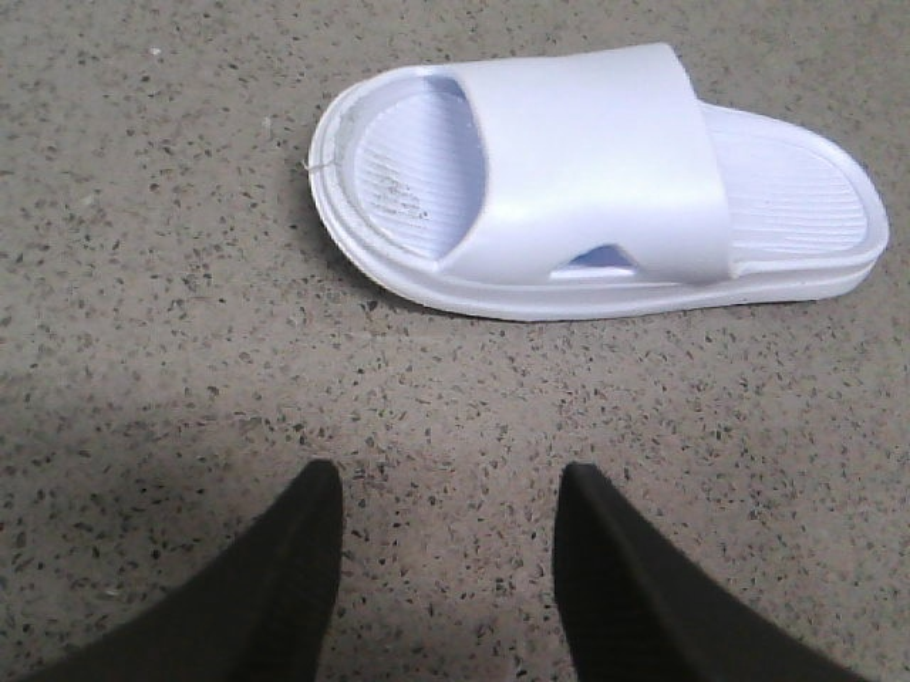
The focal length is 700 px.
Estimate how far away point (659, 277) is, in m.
0.236
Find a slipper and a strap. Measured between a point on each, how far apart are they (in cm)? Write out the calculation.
Slipper: pixel (545, 188), depth ≈ 21.3 cm
Strap: pixel (599, 149), depth ≈ 22.0 cm
Offset in the image plane ≈ 2.2 cm
Depth offset = 22.0 - 21.3 = 0.7 cm
Straight-line distance = √(offset in the image plane² + depth offset²) = √(2.2² + 0.7²) = 2.3 cm
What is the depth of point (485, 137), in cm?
21.6
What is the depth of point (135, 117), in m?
0.228
